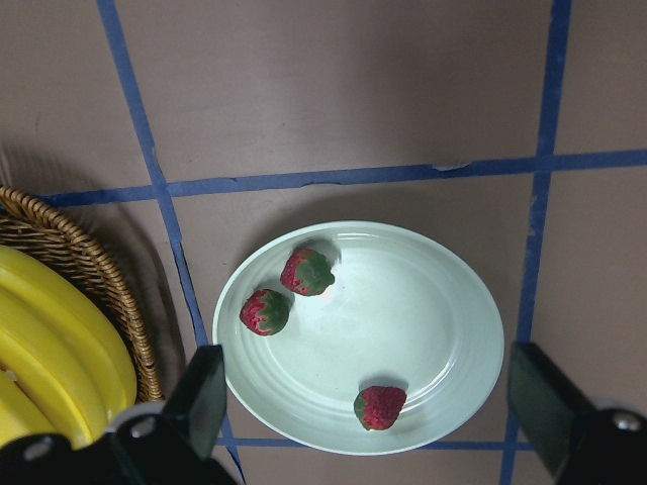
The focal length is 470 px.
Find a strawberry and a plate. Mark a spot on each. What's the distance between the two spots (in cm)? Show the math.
Strawberry: pixel (378, 404), depth ≈ 34.3 cm
Plate: pixel (407, 318), depth ≈ 32.6 cm
Difference in the image plane ≈ 6.8 cm
Depth difference = 34.3 - 32.6 = 1.7 cm
Straight-line distance = sqrt(difference in the image plane^2 + depth difference^2) = sqrt(6.8^2 + 1.7^2) = 7.0 cm
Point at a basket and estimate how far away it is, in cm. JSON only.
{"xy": [34, 227], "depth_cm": 32.0}
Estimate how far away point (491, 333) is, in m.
0.309
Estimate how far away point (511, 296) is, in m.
0.318
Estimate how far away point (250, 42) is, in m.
0.261
